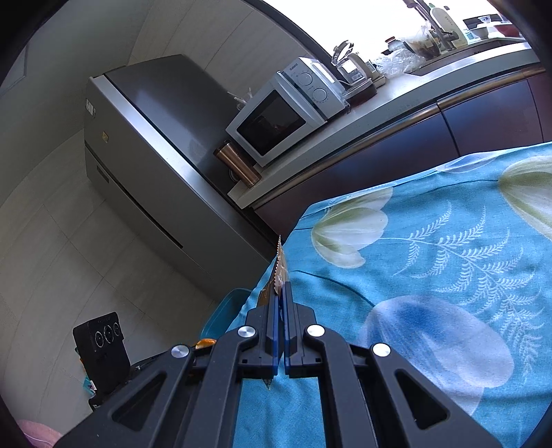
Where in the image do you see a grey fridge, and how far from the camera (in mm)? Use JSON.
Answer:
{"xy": [145, 155], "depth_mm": 672}

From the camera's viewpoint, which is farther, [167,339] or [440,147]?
[167,339]

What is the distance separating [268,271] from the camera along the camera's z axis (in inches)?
15.68

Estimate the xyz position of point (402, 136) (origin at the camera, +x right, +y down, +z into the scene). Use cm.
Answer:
(30.3, -24.9, 40.5)

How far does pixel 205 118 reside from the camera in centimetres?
83.5

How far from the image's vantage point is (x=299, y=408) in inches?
6.11

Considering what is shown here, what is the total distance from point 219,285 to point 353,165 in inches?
42.15

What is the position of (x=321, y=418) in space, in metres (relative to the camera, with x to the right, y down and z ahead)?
(0.038, 0.158, 0.134)

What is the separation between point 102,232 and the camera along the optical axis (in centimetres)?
114.1

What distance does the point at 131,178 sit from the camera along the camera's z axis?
0.829 meters

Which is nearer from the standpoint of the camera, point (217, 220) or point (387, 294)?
point (387, 294)

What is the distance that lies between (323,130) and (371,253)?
49.9 cm

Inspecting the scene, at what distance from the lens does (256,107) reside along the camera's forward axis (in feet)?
2.216

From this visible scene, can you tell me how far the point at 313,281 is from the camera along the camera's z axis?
285 millimetres

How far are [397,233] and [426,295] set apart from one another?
0.099 metres

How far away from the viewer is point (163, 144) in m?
0.663

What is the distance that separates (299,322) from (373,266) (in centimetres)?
17.1

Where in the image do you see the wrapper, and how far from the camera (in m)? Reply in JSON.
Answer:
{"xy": [280, 272], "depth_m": 0.129}

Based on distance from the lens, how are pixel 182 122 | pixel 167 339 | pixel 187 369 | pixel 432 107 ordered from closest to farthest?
pixel 187 369 → pixel 432 107 → pixel 182 122 → pixel 167 339
